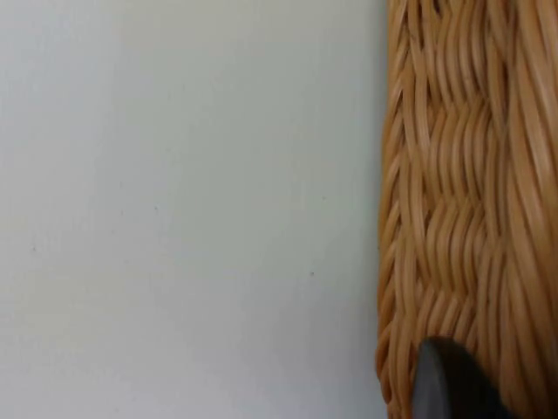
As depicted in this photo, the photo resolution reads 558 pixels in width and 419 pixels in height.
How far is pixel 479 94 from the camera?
0.449ft

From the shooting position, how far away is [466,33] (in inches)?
5.57

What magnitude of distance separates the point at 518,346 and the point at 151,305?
0.106 meters

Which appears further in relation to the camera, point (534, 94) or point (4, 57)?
point (4, 57)

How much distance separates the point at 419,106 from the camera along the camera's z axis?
14.9cm

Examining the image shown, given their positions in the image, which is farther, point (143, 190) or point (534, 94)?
point (143, 190)

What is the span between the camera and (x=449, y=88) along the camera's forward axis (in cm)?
14.5

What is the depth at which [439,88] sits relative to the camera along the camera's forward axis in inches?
5.74

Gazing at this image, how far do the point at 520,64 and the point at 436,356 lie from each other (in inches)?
2.44

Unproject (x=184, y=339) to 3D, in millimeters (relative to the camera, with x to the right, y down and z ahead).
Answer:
(-31, 38, 172)

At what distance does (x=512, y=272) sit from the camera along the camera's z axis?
10.8cm

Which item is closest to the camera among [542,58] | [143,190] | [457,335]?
[542,58]

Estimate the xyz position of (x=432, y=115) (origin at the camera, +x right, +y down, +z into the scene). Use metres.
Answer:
(0.042, -0.029, 0.149)

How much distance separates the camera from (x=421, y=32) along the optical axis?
0.155m

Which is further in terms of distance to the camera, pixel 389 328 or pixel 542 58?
pixel 389 328

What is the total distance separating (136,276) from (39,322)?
29 mm

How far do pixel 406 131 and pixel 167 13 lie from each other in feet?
0.272

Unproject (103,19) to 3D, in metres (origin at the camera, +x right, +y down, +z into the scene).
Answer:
(-0.053, -0.059, 0.160)

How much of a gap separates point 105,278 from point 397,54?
109mm

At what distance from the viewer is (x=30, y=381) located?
0.152m

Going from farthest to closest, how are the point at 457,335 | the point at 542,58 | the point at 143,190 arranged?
the point at 143,190
the point at 457,335
the point at 542,58

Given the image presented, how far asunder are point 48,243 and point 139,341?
0.132 feet

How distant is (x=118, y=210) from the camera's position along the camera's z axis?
0.534ft
